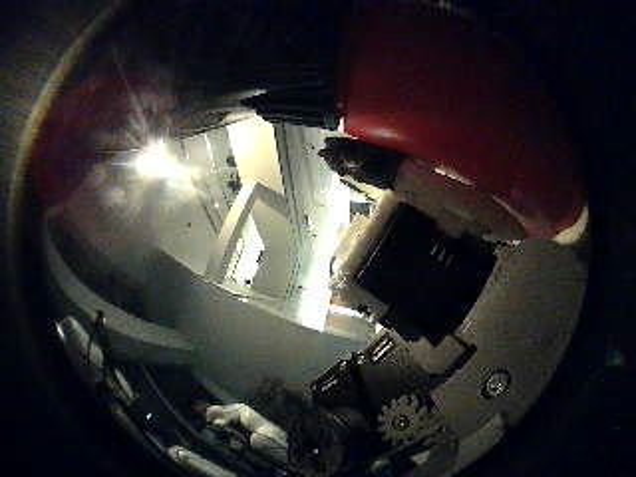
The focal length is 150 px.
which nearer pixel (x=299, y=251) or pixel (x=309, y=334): pixel (x=309, y=334)
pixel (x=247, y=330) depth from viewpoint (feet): 6.6
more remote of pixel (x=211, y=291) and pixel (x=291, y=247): pixel (x=291, y=247)
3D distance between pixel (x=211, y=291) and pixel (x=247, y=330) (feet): 3.7
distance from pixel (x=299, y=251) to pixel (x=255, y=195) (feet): 7.4
